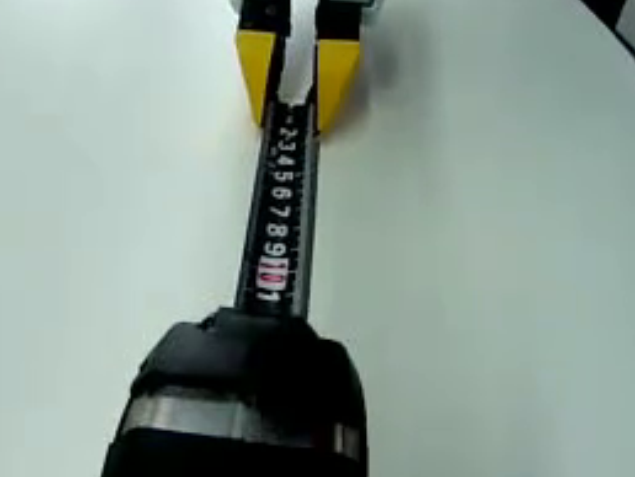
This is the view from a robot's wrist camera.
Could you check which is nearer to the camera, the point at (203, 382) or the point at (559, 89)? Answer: The point at (203, 382).
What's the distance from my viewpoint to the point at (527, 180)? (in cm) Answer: 26.8 centimetres.
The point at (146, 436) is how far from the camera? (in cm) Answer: 7.1 centimetres.
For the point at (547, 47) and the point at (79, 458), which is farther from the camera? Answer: The point at (547, 47).
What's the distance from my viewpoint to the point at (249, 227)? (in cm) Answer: 20.8 centimetres.
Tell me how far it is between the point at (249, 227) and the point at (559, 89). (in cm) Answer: 28.2 centimetres.
